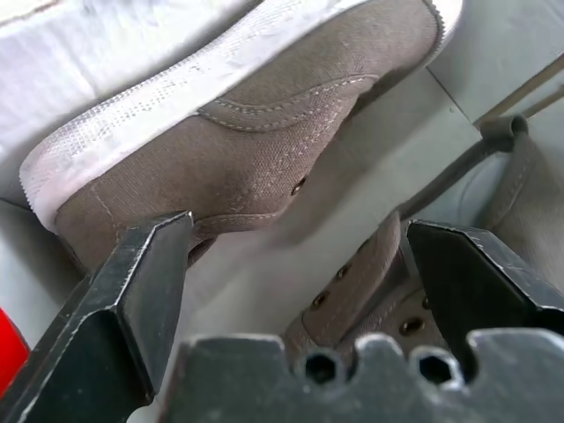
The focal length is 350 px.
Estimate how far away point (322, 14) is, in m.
0.11
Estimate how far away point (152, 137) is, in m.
0.10
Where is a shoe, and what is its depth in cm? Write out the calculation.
Pixel: (220, 137)
Endpoints: (209, 44), (299, 189)
Size in pixels = √((299 - 209)² + (189 - 44)²) = 171 px
Actual size ≈ 5.6 cm
Depth = focal length × actual size / size in pixels = 350 × 5.6 / 171 = 11.5 cm
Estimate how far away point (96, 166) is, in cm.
10.3
